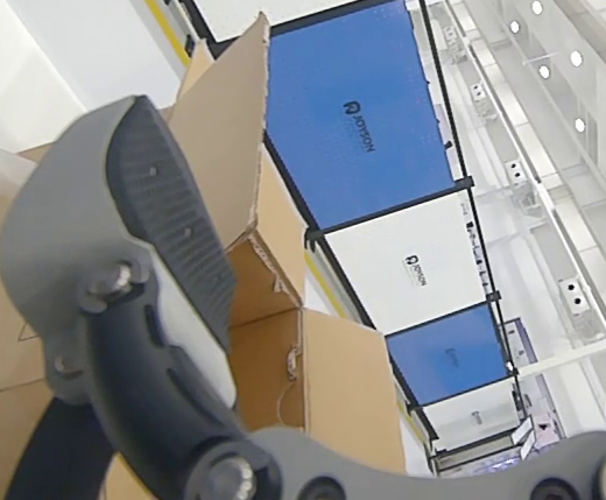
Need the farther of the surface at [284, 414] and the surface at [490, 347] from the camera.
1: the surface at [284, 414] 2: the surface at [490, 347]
2: the surface at [490, 347]
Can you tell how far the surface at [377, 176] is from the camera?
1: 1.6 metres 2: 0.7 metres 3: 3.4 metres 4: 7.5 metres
3: 3.4 metres
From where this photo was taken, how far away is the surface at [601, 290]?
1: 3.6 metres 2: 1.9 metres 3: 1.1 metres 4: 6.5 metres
4: 6.5 metres
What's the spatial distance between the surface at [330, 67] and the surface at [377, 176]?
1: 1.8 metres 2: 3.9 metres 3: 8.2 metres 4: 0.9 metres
4: 0.9 metres
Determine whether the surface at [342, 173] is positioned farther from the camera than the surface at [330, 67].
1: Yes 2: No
1: Yes
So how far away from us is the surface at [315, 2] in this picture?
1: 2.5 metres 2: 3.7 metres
1: 2.5 metres
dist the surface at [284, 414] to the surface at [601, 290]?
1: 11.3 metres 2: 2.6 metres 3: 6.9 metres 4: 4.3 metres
3: 6.9 metres
